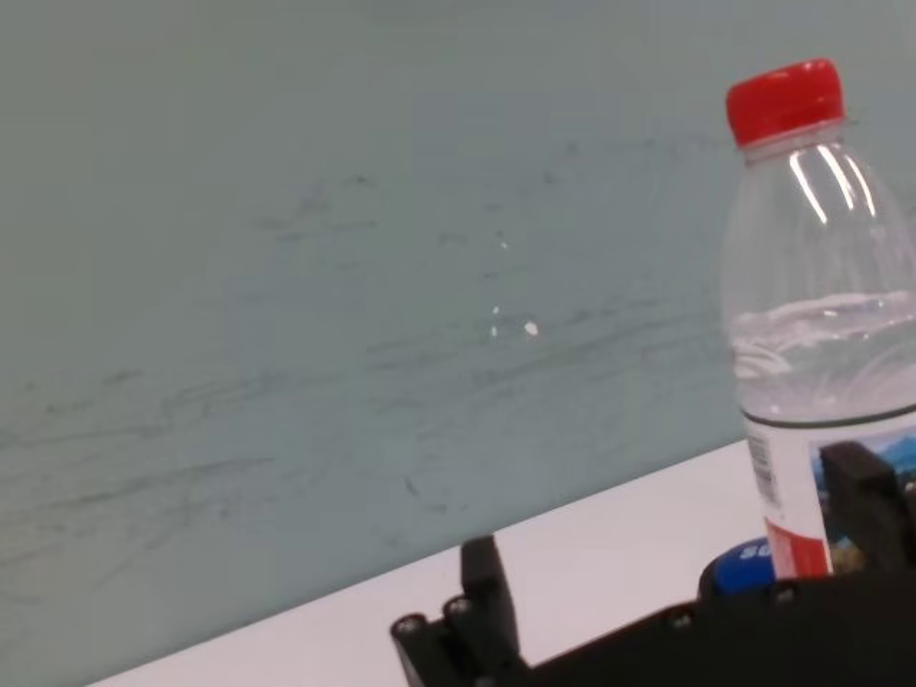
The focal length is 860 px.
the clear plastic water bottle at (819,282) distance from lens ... 248mm
